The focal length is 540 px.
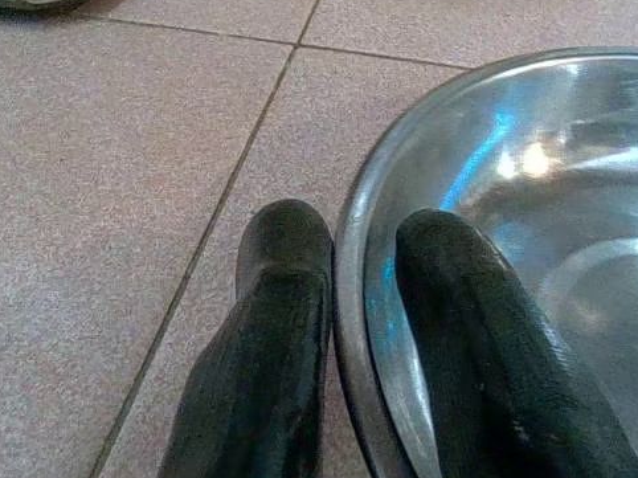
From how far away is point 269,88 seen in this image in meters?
0.188

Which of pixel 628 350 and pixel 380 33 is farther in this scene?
pixel 380 33

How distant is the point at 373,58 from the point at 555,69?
0.248 ft

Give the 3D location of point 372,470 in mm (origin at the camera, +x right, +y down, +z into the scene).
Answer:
(7, 32, 74)

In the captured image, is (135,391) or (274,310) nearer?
(274,310)

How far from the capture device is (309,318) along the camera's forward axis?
0.230 ft

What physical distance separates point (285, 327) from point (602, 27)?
22.2cm

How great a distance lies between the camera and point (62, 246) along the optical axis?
14.3cm

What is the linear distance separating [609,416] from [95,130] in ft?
0.539

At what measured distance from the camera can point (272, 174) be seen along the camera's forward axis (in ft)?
0.531

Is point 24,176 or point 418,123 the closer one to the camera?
point 418,123

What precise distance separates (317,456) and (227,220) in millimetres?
97

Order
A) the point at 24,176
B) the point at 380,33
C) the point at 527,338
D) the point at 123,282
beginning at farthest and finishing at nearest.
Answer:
the point at 380,33 → the point at 24,176 → the point at 123,282 → the point at 527,338

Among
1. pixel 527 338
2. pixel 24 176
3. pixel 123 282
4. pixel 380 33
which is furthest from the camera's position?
pixel 380 33

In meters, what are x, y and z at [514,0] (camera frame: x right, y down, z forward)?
(0.089, -0.108, 0.232)

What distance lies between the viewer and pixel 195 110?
7.08 inches

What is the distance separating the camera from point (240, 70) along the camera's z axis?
0.637 feet

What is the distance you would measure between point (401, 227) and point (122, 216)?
0.285 feet

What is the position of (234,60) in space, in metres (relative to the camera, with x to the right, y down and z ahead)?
(-0.031, -0.068, 0.198)

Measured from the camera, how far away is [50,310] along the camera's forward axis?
0.430 feet

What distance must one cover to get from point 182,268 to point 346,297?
63 millimetres

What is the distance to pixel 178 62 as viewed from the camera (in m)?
0.196

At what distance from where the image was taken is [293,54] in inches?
7.91
